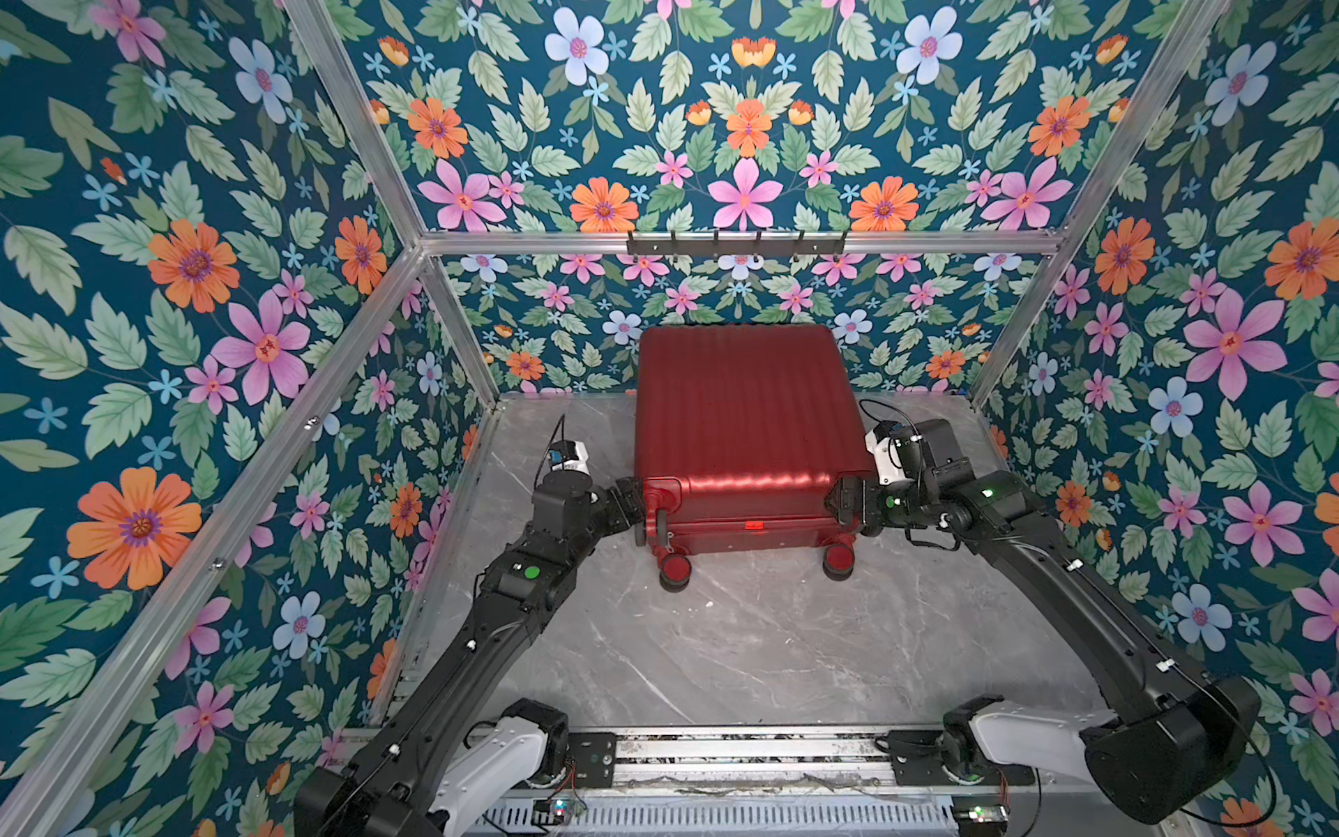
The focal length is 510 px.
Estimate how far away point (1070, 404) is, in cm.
95.7
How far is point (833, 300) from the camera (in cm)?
107.0
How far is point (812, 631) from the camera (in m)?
0.878
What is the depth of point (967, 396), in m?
1.240
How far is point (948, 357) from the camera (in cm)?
118.2
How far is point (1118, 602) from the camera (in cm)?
44.6
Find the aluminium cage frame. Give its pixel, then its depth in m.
(1049, 240), 0.927 m
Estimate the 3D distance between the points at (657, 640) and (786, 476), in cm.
35.9
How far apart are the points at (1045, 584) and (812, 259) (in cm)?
72.6
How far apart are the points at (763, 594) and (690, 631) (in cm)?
14.6
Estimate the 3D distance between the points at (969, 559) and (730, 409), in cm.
57.3
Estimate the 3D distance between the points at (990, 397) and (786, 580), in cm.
70.5
